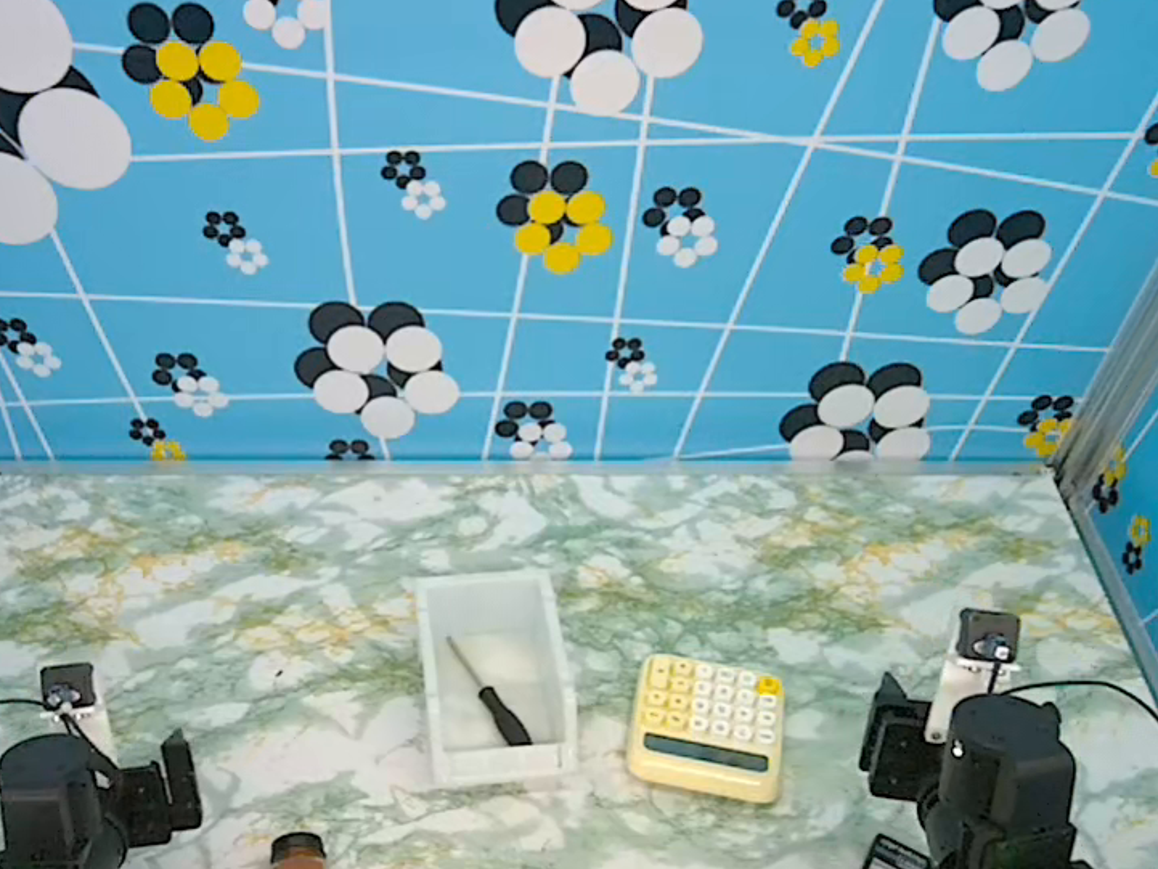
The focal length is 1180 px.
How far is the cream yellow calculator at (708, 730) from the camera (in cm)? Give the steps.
Opposite edges: (701, 798), (716, 662)
True size ≈ 12.1 cm
Size in the image = √((716 − 701)² + (798 − 662)²) = 137 px
Depth = focal length × true size / size in the image = 1180 × 12.1 / 137 = 104.2 cm
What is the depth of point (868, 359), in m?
1.161
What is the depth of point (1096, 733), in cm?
102.3
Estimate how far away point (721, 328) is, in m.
1.139
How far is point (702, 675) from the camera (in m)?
1.037
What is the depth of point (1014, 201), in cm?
102.3
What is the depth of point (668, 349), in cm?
116.5
